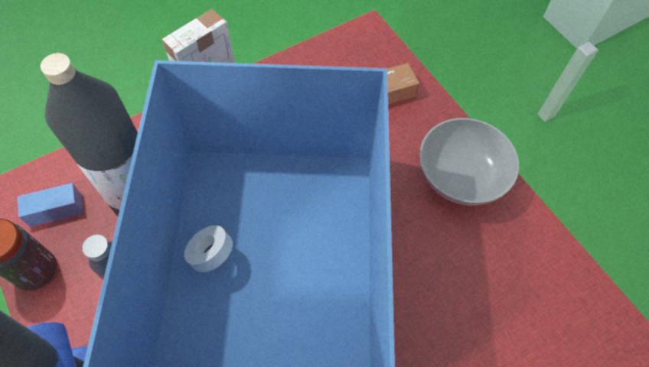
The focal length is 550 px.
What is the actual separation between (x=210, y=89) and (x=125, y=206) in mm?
218

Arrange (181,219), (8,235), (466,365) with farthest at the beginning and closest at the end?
1. (181,219)
2. (466,365)
3. (8,235)

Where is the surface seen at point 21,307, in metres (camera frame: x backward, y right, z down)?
(-0.775, -0.428, 0.176)

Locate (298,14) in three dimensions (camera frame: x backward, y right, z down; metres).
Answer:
(-2.114, -0.102, -0.654)

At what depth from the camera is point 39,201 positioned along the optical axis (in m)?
0.814

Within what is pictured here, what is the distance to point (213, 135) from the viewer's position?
2.797ft

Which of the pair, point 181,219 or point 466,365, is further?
point 181,219

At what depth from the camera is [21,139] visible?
5.995 feet

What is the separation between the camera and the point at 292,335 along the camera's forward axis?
2.488 feet

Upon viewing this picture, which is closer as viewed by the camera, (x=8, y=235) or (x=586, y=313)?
(x=8, y=235)

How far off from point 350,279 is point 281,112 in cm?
26.2

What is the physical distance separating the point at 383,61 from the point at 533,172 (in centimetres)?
100.0

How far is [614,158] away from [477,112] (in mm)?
470

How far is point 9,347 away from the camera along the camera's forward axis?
487mm

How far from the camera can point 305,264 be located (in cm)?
80.7

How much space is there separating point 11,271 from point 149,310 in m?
0.189

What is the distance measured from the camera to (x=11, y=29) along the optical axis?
2.057 metres

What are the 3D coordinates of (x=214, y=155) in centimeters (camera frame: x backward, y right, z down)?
(-89.4, -17.9, -4.6)

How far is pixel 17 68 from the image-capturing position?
1970mm

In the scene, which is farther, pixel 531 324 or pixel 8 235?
pixel 531 324

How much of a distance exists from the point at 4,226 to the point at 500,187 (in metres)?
0.701

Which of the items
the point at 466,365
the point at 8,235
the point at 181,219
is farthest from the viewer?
the point at 181,219

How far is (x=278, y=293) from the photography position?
0.786 meters
